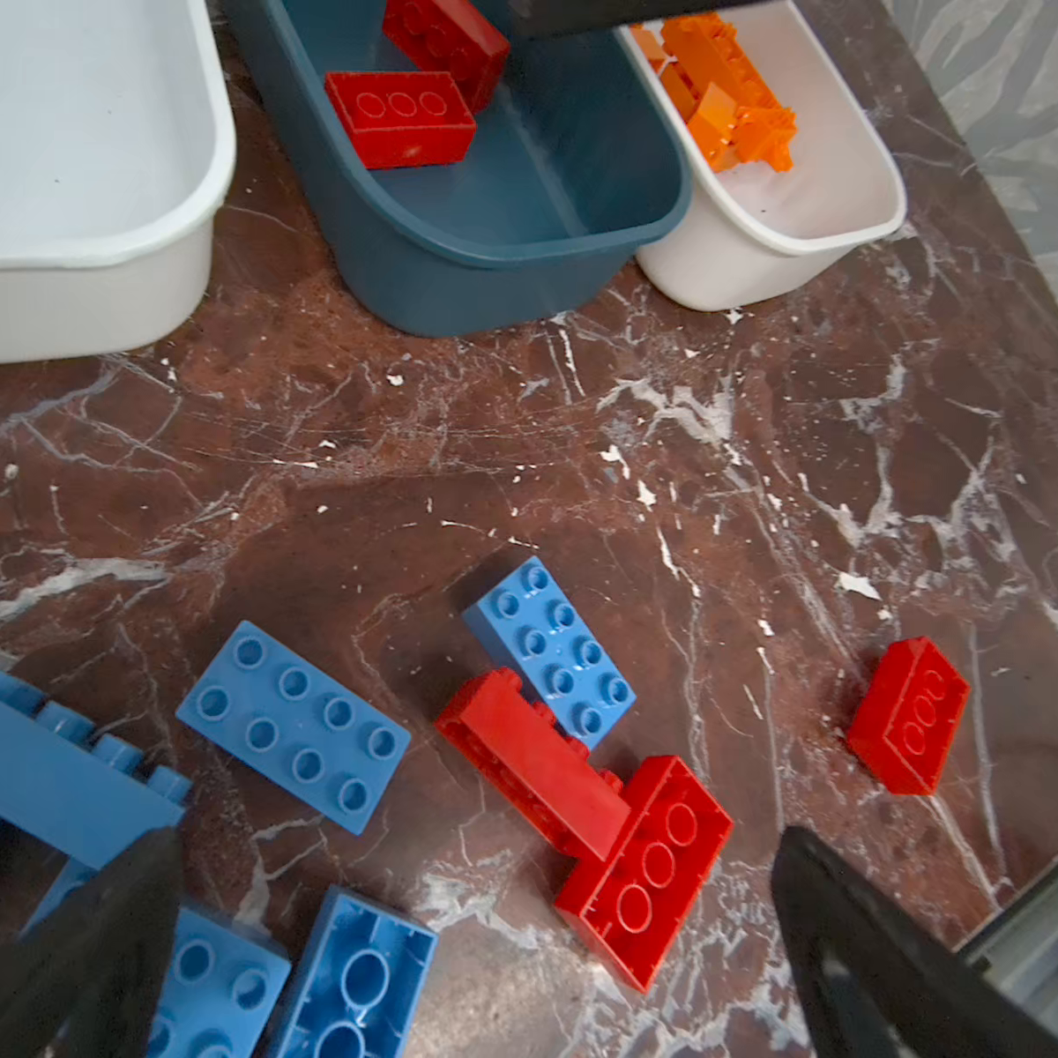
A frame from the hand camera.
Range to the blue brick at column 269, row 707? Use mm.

I'd say 179 mm.

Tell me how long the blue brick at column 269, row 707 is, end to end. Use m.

Around 0.063 m, longest side.

